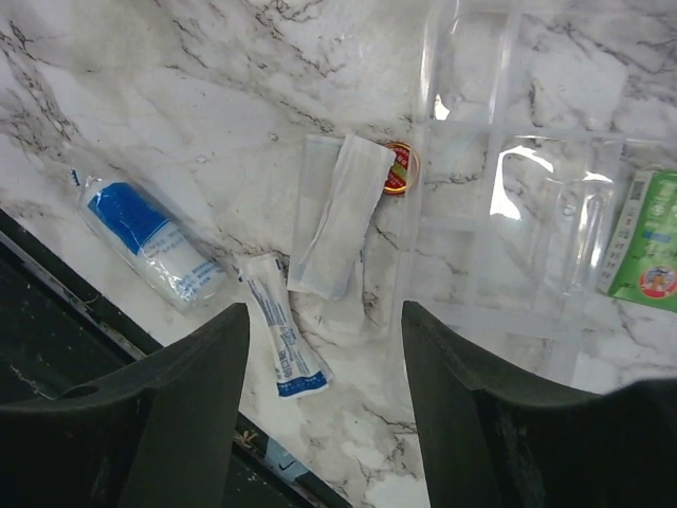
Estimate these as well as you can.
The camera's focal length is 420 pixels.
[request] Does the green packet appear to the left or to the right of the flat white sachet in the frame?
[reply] right
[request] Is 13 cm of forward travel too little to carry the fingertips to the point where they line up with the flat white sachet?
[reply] no
